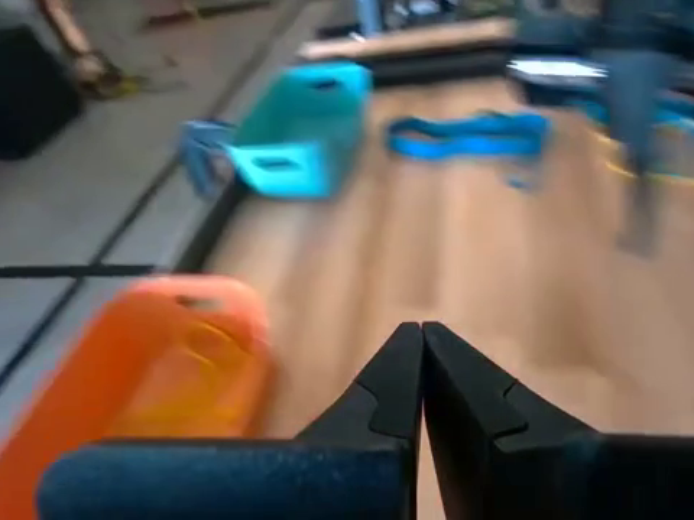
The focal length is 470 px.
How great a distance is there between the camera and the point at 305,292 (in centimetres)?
33.6

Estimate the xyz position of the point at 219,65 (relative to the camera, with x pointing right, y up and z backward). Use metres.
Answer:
(-0.905, 1.386, -3.413)

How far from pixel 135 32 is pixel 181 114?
213.2 cm

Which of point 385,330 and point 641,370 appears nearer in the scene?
point 641,370

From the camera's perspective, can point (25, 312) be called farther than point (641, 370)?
Yes

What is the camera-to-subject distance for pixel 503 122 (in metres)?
0.41

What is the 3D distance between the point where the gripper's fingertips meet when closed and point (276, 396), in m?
0.19

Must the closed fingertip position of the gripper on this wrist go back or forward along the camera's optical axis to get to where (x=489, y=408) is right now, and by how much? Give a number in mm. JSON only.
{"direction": "back", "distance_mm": 44}

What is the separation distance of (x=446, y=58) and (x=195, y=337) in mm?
420

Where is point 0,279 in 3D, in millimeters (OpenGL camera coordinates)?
(-1431, -82, -2036)

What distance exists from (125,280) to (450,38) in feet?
5.32

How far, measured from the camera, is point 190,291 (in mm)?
283

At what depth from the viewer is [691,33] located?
177 mm

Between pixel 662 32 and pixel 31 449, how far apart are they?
0.34 meters

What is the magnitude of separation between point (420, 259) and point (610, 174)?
0.553 ft

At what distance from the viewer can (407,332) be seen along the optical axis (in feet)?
0.32

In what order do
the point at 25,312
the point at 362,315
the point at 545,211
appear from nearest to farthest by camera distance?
the point at 362,315 < the point at 545,211 < the point at 25,312

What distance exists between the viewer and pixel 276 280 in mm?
350

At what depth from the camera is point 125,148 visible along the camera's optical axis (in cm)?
273.8

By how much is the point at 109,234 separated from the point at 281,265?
78.72 inches

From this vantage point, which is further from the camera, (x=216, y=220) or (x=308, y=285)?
(x=216, y=220)

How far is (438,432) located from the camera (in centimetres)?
8.5

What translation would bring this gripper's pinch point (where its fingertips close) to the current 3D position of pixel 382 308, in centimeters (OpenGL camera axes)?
(0.5, -1.2, -19.9)

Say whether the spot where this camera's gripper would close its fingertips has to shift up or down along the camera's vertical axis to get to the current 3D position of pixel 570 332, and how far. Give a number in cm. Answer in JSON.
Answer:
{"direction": "down", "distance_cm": 2.2}

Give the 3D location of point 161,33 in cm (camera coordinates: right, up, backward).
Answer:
(-165.0, 202.1, -430.4)

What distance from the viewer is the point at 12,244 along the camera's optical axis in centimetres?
222.5

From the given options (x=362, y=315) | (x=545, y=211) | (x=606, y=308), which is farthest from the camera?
(x=545, y=211)
